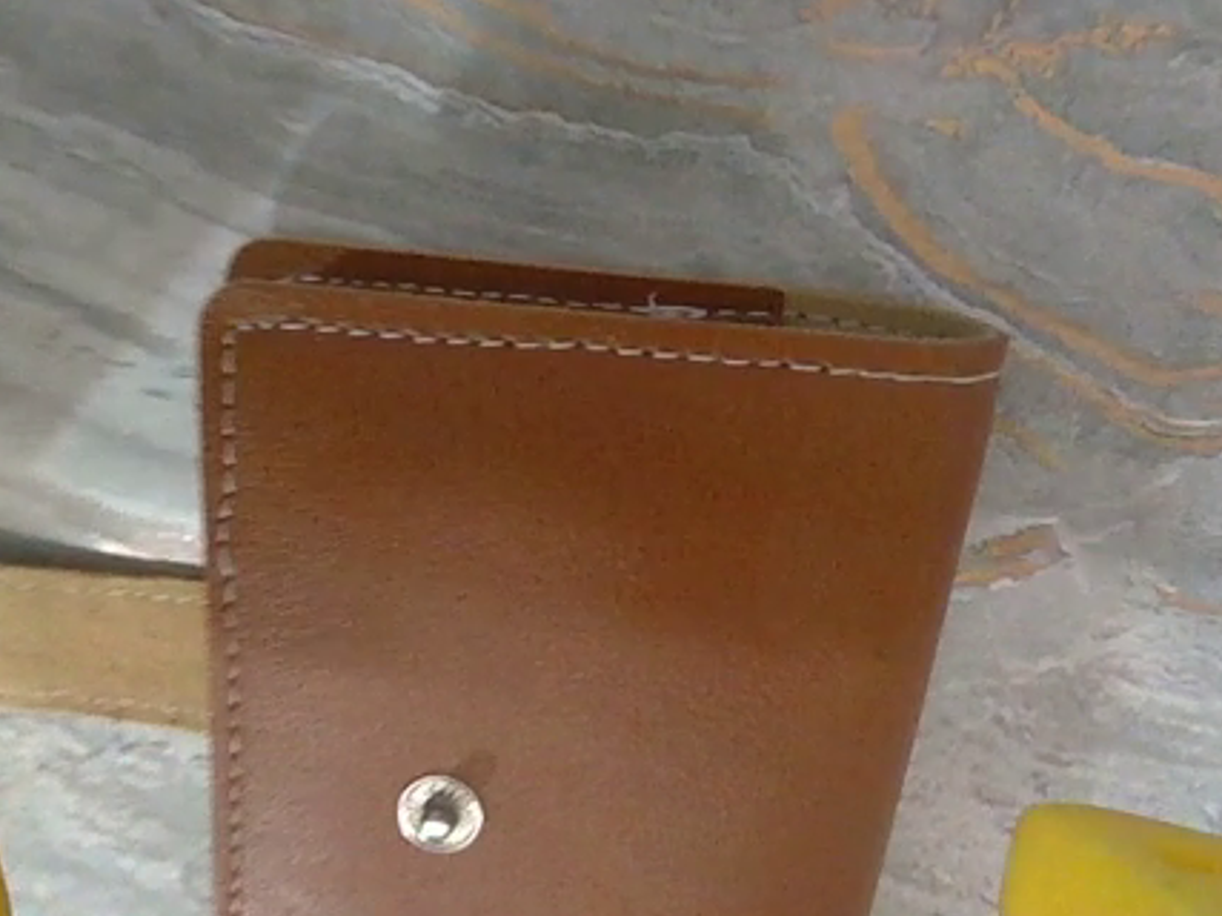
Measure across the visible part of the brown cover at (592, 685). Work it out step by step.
Physical size ≈ 7.0 cm
Opposite edges: (213, 685), (922, 685)
Size in the image = 922 - 213 = 709 px
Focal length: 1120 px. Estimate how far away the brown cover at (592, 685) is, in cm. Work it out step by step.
Distance = focal length * physical size / size in the image = 1120 * 7.0 / 709 = 11.1 cm
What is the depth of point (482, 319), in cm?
9.7
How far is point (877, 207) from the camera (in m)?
0.111
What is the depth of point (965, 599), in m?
0.123
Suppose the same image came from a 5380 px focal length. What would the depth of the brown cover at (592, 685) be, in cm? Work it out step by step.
Distance = focal length * physical size / size in the image = 5380 * 7.0 / 709 = 53.1 cm
